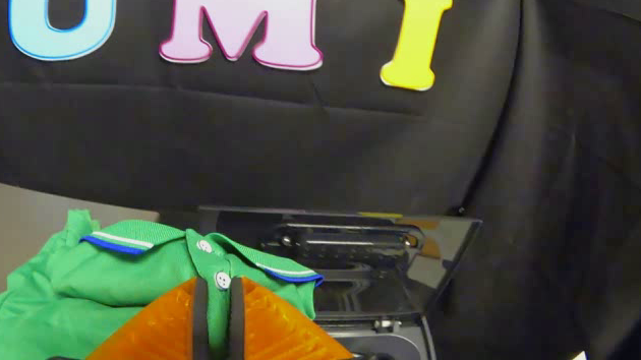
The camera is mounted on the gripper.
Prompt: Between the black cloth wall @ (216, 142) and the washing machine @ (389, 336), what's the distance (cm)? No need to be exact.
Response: 59 centimetres

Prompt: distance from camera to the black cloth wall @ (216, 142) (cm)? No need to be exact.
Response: 74 centimetres

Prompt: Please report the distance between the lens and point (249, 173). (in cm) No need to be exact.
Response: 80 centimetres

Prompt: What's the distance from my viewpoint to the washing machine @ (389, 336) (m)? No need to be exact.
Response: 0.46 metres

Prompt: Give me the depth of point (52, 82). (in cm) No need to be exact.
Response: 56 centimetres

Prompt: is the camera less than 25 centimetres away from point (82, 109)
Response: no

